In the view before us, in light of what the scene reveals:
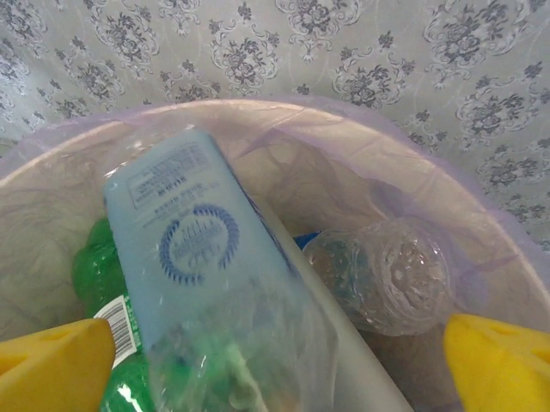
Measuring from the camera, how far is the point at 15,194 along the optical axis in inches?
5.76

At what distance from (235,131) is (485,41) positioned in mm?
208

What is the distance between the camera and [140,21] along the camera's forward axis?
0.978ft

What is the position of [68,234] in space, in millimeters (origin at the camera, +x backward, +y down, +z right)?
(-177, 15, -111)

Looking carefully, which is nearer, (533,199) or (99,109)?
(533,199)

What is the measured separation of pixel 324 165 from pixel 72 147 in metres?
0.13

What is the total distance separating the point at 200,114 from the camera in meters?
0.18

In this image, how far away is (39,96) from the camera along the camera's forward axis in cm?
41.7

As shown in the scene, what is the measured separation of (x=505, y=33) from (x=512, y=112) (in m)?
0.08

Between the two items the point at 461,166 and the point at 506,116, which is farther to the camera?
the point at 461,166

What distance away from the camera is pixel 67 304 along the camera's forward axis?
0.679 feet

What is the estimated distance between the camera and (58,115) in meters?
0.44

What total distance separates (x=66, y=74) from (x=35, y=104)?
0.322 ft

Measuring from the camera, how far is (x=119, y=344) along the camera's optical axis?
14.2 centimetres

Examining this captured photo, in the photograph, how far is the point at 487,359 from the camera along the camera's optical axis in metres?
0.08

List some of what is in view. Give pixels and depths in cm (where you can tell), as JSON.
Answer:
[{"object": "pale pink bag", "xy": [361, 137], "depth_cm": 17.0}, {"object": "crumpled clear bottle", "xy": [391, 275]}, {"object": "green bottle", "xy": [90, 265], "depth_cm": 17.5}, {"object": "blue label", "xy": [184, 249]}]

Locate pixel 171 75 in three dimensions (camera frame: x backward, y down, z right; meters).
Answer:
(-0.344, -0.135, -0.108)
